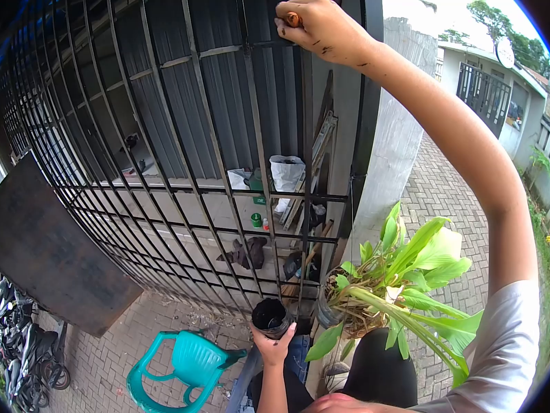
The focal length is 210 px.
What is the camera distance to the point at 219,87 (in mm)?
1726

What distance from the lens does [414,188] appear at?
8.130 feet

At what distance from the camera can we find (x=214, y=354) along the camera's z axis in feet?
3.926

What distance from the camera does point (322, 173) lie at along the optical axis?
2048 mm

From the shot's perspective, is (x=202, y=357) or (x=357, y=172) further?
(x=202, y=357)

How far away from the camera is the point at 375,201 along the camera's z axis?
0.640 m

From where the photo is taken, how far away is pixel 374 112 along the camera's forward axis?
0.366 metres

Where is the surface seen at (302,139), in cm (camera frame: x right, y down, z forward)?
(25.7, -62.6, 190.9)

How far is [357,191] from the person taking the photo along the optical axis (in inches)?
20.26

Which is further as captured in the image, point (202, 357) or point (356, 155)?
point (202, 357)

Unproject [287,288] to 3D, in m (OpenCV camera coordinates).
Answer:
(0.093, 0.584, 1.442)

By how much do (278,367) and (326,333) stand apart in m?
0.156

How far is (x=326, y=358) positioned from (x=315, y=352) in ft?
1.213

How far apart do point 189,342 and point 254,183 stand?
1.619 metres

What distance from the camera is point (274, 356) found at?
16.73 inches

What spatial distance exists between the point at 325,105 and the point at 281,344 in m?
1.673

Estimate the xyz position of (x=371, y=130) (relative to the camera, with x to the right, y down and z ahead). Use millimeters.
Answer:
(206, -161, 396)

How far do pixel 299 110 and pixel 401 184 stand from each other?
1406 millimetres

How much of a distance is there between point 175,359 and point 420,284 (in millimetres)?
1658

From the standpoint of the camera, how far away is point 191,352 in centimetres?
119.6
